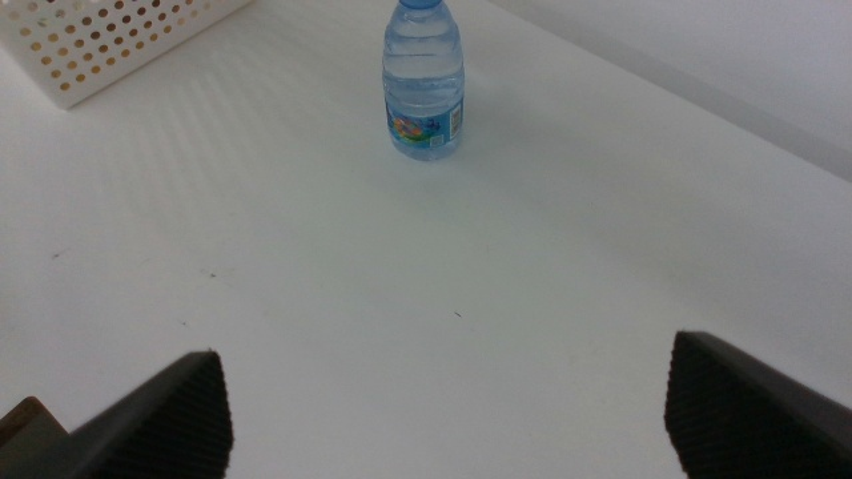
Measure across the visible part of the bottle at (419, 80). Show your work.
Actual size ≈ 6.6 cm
Opposite edges: (382, 80), (463, 80)
Size in the image = 463 − 382 = 81 px
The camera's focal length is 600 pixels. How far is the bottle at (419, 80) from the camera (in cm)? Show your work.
Depth = focal length × actual size / size in the image = 600 × 6.6 / 81 = 48.9 cm
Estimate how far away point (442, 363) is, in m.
0.443
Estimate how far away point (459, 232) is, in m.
0.503
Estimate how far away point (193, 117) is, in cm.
57.4
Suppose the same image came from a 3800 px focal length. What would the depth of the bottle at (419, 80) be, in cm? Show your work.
Depth = focal length × actual size / size in the image = 3800 × 6.6 / 81 = 309.6 cm
